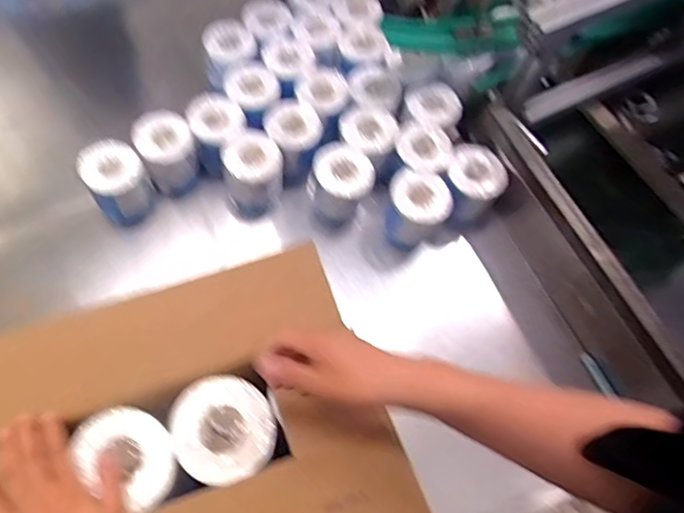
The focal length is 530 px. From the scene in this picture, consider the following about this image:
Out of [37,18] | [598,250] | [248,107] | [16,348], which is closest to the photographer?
[16,348]

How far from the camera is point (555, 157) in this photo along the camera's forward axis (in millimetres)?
2304

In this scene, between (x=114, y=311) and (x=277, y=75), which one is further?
(x=277, y=75)

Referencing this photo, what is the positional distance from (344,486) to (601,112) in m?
2.32

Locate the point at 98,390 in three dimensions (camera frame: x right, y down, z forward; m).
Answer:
(-0.239, 0.131, 0.500)

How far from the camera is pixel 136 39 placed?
149.3 cm

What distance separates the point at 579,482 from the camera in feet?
1.39

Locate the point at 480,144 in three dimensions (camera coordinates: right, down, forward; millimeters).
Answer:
(243, -200, 986)

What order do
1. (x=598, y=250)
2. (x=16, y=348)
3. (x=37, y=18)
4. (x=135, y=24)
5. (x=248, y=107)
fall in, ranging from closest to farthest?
(x=16, y=348) → (x=598, y=250) → (x=248, y=107) → (x=37, y=18) → (x=135, y=24)

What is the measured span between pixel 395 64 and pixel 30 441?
2.852ft

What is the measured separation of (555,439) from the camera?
1.348 ft

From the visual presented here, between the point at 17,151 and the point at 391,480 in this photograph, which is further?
the point at 17,151

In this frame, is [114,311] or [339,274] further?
[339,274]

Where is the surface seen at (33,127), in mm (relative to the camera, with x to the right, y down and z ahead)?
(-660, -276, 1072)

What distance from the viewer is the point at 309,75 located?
1008 mm

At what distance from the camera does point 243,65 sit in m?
0.99

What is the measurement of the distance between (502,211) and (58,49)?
124.5 cm

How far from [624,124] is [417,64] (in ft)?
5.64

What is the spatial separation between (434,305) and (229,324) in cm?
49.6

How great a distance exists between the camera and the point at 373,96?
1.00 metres

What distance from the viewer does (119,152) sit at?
878 millimetres

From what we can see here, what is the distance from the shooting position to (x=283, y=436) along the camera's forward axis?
50.0 centimetres

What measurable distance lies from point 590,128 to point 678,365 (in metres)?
1.74
